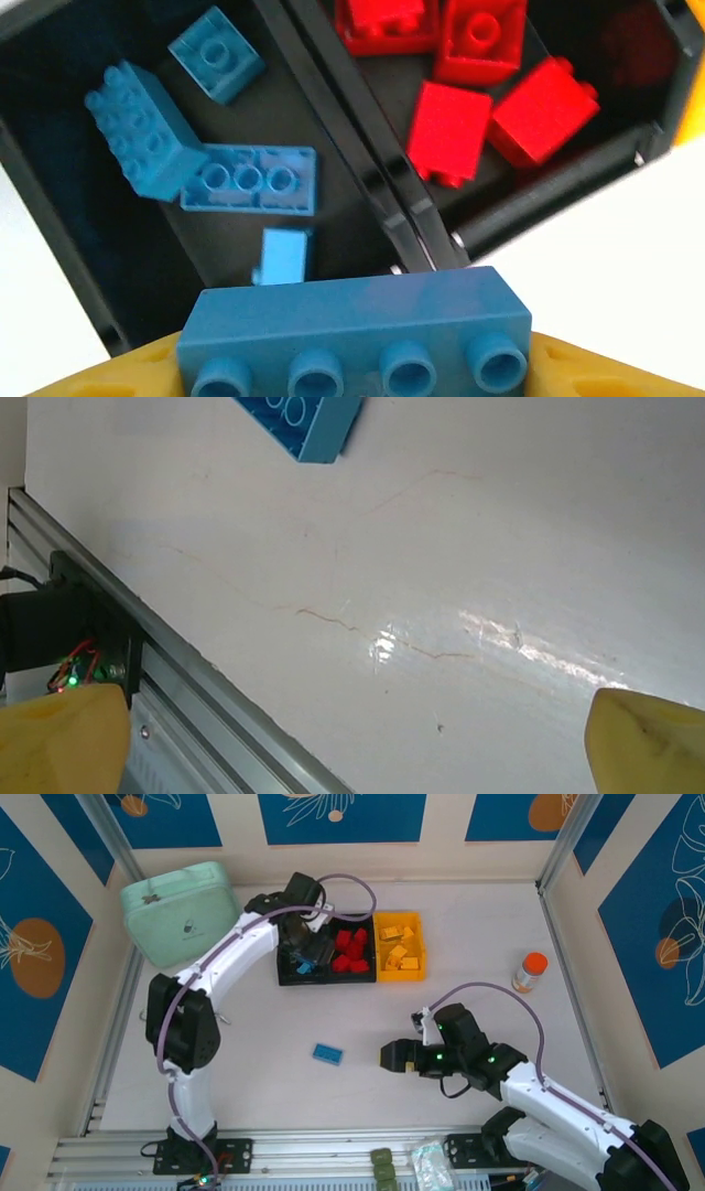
To line up on the lone blue brick at (295,399), the camera view shows the gripper should go up.
Along the tool axis, the lone blue brick at (295,399) sits beyond the tool tip by 14.6 cm.
The side-to-side move that centers the gripper on the lone blue brick at (295,399) is 2.5 cm to the left.
